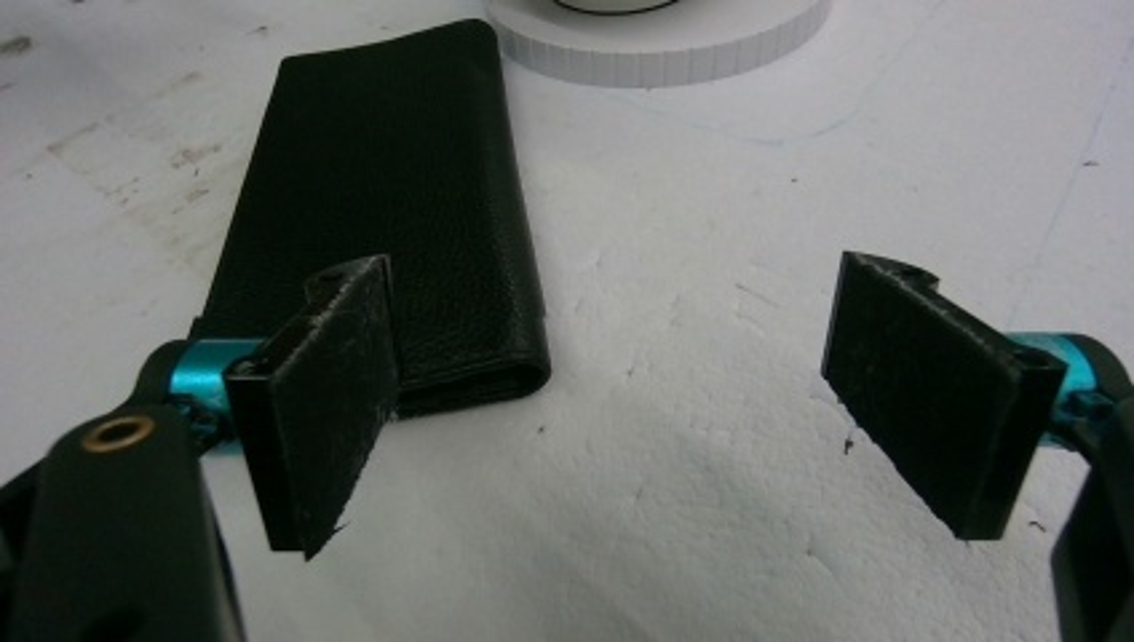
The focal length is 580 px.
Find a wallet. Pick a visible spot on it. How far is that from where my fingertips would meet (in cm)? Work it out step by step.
Where the fingertips would meet: pixel (612, 354), depth ≈ 11.2 cm
Wallet: pixel (383, 177), depth ≈ 18.7 cm
Forward = object depth - fingertip depth = 18.7 - 11.2 = 7.5 cm
Right of the fingertips ≈ -6.8 cm
Down from the fingertips ≈ -5.2 cm
Straight-line distance = sqrt(forward^2 + right^2 + down^2) = sqrt(7.5^2 + (-6.8)^2 + (-5.2)^2) = 11.4 cm
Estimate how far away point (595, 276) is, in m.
0.177
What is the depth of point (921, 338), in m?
0.081
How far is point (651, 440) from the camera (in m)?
0.141
